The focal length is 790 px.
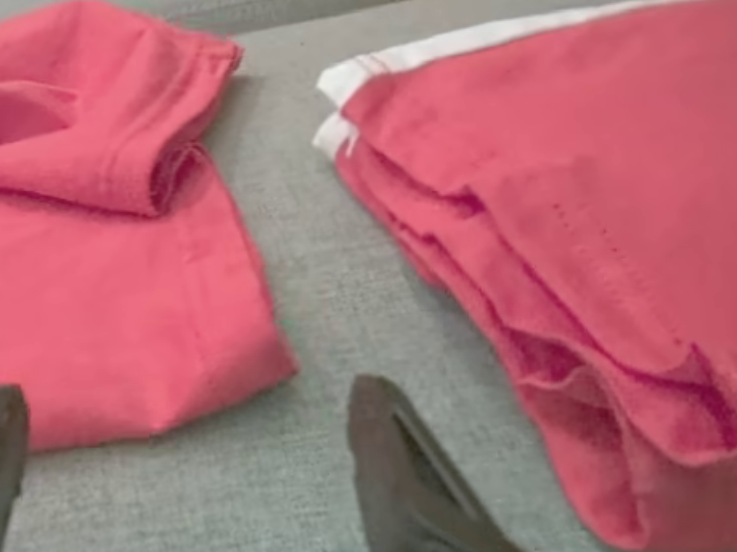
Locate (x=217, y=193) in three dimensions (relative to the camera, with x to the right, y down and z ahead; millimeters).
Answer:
(-42, -23, 222)

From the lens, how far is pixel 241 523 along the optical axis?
149 millimetres

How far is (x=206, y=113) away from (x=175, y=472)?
136 millimetres

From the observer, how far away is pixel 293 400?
0.173 metres

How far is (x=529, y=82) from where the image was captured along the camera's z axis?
0.715ft

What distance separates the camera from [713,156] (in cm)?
18.7

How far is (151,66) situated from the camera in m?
0.265

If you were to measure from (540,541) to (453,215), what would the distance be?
7.3 cm

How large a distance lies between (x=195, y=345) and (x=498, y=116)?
0.093 meters

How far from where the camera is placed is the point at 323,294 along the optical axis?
0.201 metres

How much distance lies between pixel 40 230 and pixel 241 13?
1.111 feet

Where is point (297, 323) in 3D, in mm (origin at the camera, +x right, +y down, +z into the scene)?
(-17, 11, 192)

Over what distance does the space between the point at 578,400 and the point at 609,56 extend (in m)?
0.102

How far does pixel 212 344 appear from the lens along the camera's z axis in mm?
172

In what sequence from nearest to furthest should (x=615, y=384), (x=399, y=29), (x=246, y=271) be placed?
1. (x=615, y=384)
2. (x=246, y=271)
3. (x=399, y=29)

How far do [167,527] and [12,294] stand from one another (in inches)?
3.33

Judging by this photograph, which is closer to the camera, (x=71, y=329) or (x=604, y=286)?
(x=604, y=286)

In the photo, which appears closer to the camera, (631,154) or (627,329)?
(627,329)

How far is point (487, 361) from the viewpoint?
184 mm

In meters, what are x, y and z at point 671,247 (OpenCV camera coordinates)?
(0.056, -0.005, 0.168)

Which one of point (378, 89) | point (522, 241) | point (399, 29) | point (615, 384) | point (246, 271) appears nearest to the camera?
point (615, 384)

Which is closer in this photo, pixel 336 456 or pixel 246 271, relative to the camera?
pixel 336 456

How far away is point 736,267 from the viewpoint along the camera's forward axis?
163 millimetres
